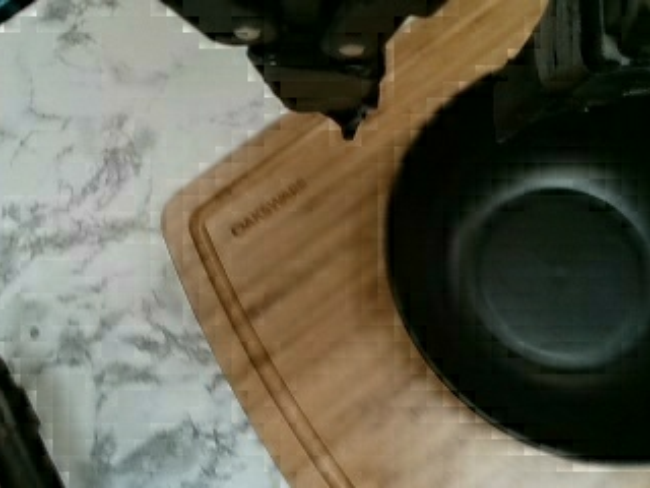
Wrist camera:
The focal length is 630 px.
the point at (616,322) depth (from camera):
31cm
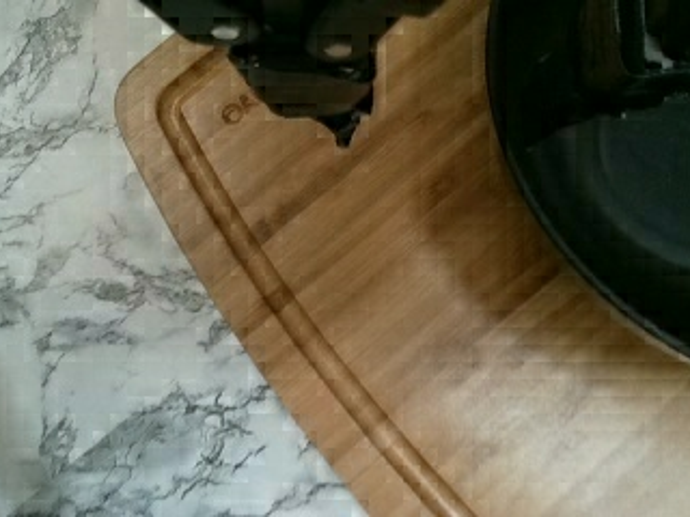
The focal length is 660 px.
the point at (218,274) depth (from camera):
24cm
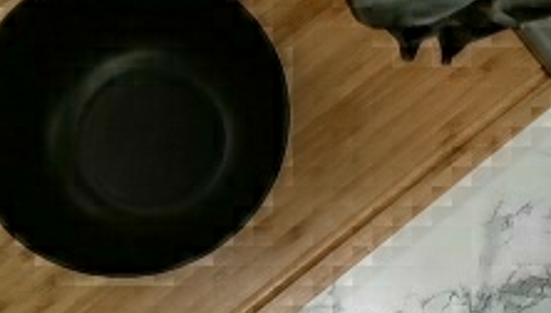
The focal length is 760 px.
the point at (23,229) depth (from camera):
40cm
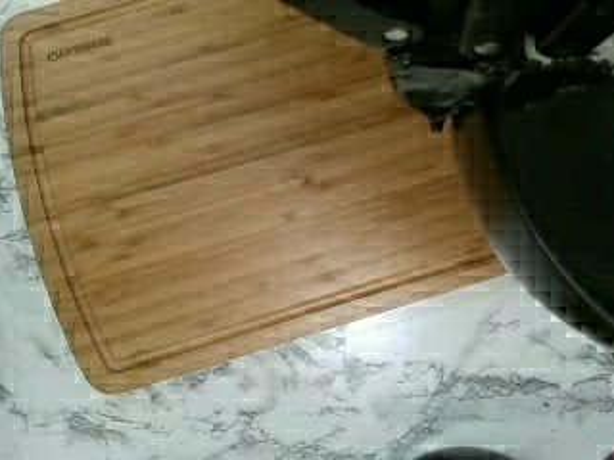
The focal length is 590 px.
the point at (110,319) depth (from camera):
44cm
